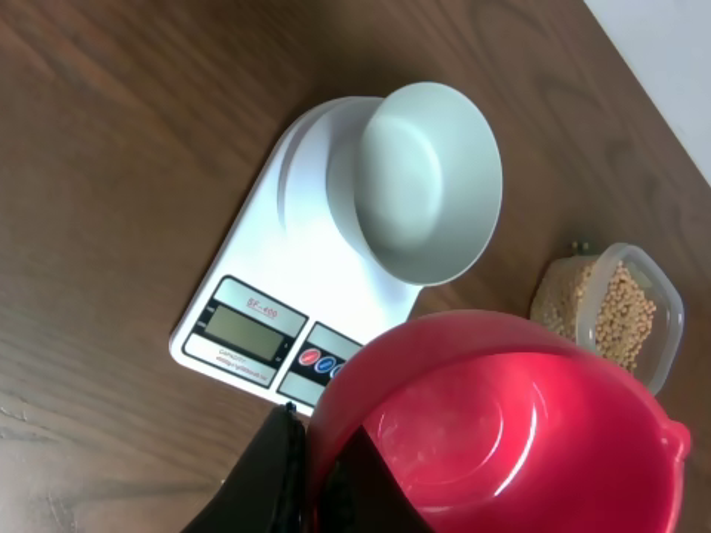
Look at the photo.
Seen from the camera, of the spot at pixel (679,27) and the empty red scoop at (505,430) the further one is the spot at pixel (679,27).
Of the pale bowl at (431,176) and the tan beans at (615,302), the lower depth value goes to the pale bowl.
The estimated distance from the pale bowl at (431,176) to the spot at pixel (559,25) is 10 in.
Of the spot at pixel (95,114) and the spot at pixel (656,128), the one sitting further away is the spot at pixel (656,128).
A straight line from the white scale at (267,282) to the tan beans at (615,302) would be 14 in long.
